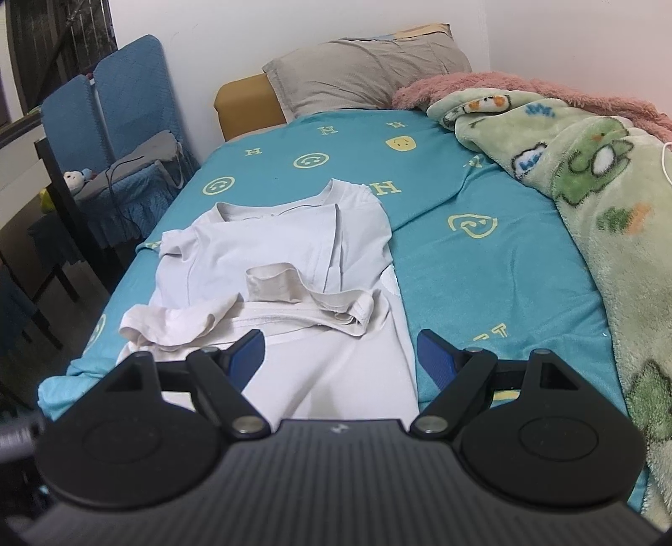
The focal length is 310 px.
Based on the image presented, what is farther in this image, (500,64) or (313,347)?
(500,64)

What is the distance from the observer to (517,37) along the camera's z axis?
2.492 ft

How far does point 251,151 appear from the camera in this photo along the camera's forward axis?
763mm

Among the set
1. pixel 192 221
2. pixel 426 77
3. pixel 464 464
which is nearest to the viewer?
pixel 464 464

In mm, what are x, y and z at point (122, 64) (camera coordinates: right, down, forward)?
(-915, -824, 858)

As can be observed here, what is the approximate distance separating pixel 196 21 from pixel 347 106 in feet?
2.447

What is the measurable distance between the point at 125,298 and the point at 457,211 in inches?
20.12

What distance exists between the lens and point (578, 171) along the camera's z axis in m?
0.340

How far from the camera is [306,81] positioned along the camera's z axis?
861 mm

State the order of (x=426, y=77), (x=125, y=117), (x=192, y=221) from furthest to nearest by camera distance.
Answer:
1. (x=125, y=117)
2. (x=426, y=77)
3. (x=192, y=221)

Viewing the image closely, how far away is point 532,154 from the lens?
442 millimetres

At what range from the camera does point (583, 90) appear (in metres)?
0.568

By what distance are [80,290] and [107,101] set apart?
2.867ft

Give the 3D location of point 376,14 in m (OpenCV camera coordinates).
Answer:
(0.132, -0.921, 0.887)

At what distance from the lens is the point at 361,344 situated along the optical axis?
24.9cm

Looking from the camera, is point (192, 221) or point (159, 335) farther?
point (192, 221)

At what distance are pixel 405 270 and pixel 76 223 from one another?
84.3 centimetres

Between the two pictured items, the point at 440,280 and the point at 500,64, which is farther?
the point at 500,64

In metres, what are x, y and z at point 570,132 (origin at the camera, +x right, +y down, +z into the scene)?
(0.371, -0.209, 0.374)

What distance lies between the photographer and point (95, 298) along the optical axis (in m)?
1.033

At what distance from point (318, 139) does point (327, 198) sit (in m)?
0.367

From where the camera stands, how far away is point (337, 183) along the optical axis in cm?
45.6

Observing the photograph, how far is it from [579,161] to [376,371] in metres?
0.412
